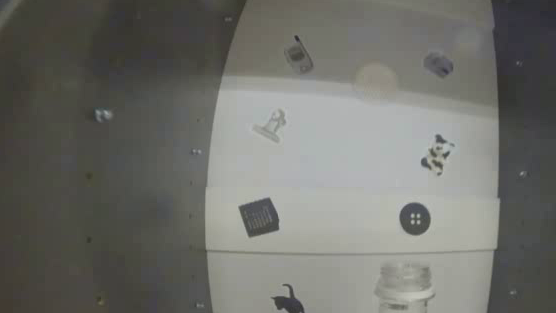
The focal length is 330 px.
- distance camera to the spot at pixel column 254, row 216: 35 centimeters.
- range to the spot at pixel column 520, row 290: 25 centimeters.
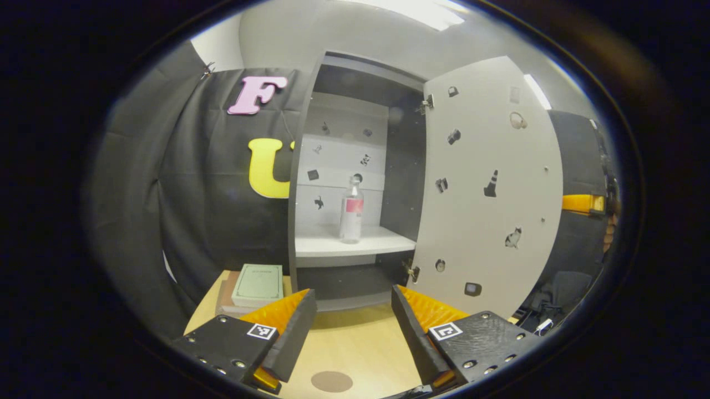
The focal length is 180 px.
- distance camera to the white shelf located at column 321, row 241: 48 centimeters.
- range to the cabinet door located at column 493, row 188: 28 centimeters.
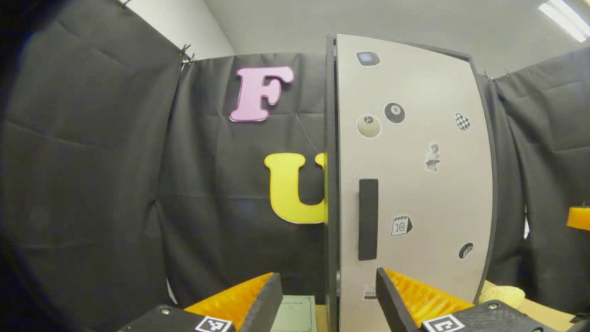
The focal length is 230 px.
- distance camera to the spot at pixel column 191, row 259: 85 centimeters.
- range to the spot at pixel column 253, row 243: 87 centimeters.
